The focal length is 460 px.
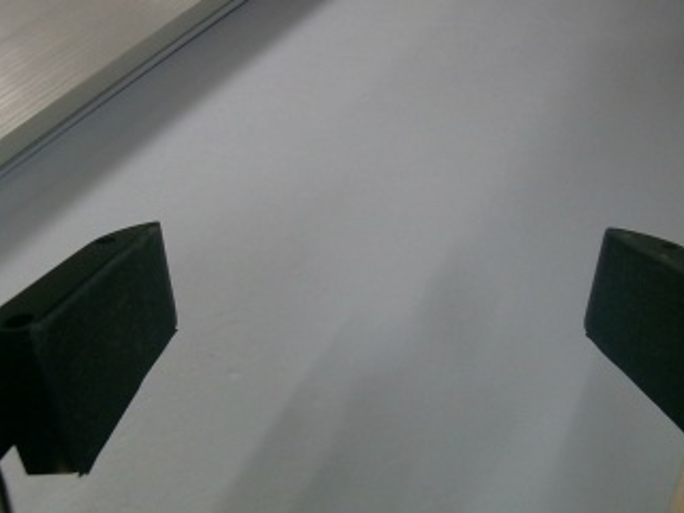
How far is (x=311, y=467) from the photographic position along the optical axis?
0.129 meters

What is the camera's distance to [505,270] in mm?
159

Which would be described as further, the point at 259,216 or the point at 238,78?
the point at 238,78

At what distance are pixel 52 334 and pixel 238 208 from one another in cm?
11.9

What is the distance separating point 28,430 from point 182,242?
0.367 ft

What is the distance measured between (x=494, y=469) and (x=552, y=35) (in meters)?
0.207

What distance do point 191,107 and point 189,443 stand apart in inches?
5.99

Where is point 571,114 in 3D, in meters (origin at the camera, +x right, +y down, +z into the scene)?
(0.099, -0.062, 0.198)

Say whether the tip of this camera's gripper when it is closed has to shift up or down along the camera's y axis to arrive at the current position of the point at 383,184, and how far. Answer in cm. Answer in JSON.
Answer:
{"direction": "up", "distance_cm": 3.5}

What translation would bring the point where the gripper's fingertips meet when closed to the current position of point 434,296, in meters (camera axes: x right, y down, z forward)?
(0.020, 0.007, 0.043)

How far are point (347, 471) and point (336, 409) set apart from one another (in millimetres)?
17

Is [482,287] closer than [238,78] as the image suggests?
Yes

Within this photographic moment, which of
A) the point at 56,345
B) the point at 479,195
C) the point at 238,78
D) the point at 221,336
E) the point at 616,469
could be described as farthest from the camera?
the point at 238,78

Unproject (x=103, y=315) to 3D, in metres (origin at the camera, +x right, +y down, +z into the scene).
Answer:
(-0.040, 0.010, 0.079)

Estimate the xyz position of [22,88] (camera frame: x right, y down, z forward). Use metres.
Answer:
(-0.147, -0.078, 0.213)

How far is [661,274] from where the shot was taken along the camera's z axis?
0.226ft

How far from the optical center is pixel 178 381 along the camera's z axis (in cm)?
14.5

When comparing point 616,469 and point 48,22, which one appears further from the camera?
point 48,22

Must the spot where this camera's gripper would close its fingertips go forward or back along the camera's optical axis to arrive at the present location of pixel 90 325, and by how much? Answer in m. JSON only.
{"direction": "back", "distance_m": 0.037}

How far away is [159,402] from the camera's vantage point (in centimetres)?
14.2

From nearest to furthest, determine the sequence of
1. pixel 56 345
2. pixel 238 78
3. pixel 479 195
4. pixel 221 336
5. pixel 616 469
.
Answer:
pixel 56 345, pixel 616 469, pixel 221 336, pixel 479 195, pixel 238 78

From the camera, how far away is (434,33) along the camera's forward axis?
9.27 inches

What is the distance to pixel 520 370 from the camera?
14.0 centimetres

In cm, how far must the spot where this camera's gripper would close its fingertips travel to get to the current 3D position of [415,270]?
5.1

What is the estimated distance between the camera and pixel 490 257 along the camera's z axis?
16.2cm

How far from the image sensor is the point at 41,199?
19.3 centimetres

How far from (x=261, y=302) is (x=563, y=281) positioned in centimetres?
10.2
